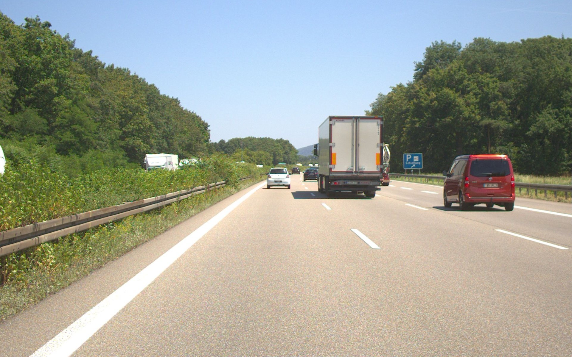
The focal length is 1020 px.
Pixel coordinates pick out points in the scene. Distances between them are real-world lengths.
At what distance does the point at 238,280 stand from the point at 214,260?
111 inches

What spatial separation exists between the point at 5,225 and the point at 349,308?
411cm

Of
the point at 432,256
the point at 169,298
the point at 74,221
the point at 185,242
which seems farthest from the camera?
the point at 185,242

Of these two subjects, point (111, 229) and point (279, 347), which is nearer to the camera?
point (279, 347)

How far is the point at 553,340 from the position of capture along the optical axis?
9.02 meters

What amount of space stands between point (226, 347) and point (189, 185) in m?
25.3

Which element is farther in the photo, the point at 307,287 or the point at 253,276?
the point at 253,276

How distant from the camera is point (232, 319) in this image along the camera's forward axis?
33.6 ft

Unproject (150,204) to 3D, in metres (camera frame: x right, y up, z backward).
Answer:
(-3.27, -0.72, -24.89)

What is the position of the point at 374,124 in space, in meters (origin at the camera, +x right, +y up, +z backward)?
(4.27, 2.37, -48.15)

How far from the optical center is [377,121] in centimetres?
4816

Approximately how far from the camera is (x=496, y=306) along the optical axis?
36.6 ft

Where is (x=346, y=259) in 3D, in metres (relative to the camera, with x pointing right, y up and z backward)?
(1.01, -1.36, -16.46)

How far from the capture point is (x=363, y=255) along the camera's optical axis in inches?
686

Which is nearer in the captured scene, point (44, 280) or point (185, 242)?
point (44, 280)

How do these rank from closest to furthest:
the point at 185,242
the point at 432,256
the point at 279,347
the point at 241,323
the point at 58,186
the point at 279,347 → the point at 241,323 → the point at 58,186 → the point at 432,256 → the point at 185,242

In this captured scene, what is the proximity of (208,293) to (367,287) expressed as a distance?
2040 mm

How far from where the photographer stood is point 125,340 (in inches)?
349

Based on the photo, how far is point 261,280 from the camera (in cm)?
1360

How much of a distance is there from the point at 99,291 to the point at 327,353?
4.74 meters

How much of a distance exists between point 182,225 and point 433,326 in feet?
54.8

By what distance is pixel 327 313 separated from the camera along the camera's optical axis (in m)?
10.5

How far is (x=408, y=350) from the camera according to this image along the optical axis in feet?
27.8
